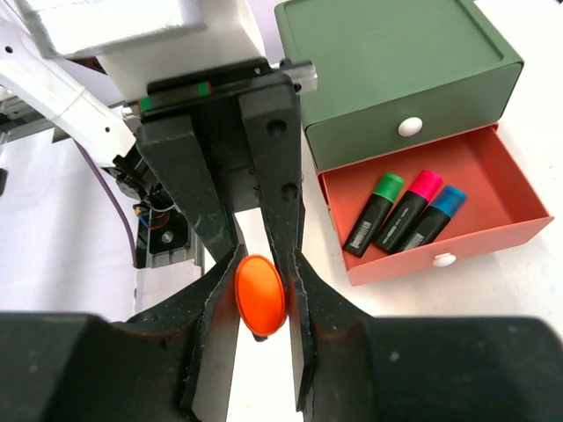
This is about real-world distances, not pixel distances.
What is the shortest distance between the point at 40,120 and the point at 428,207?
907mm

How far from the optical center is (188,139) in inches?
4.75

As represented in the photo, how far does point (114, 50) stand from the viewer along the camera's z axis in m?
0.094

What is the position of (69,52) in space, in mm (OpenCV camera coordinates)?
(-50, -39, 81)

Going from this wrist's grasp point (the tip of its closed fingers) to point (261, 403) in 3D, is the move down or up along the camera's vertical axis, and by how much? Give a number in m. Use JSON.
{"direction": "down", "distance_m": 0.206}

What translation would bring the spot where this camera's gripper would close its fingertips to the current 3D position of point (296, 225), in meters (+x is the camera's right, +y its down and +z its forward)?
(0.013, -0.012, 0.009)

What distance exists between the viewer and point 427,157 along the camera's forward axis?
409mm

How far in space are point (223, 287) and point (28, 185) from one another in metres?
0.821

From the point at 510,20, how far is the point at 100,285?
0.820m

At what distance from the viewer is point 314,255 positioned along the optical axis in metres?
0.477

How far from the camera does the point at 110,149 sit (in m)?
0.443

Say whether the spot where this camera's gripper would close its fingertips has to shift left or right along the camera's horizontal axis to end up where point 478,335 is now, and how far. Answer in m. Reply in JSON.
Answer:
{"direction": "right", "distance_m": 0.025}

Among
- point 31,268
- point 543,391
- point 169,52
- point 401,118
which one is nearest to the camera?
point 543,391

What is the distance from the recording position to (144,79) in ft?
0.372

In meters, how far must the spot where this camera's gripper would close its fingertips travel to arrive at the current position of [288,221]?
0.018

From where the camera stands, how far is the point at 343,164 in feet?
1.161

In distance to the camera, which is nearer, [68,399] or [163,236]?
[68,399]

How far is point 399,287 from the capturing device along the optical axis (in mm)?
429

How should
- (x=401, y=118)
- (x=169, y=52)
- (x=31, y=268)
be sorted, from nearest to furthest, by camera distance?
1. (x=169, y=52)
2. (x=401, y=118)
3. (x=31, y=268)

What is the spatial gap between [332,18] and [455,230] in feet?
0.862

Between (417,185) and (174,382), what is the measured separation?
14.61 inches

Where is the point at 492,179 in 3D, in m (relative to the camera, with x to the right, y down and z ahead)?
(0.230, -0.040, 0.373)

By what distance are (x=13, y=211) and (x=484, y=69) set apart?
836mm

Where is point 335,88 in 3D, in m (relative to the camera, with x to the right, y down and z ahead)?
(0.050, -0.118, 0.317)

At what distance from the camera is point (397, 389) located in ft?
0.099

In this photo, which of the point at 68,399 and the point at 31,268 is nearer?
the point at 68,399

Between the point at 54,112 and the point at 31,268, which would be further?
the point at 31,268
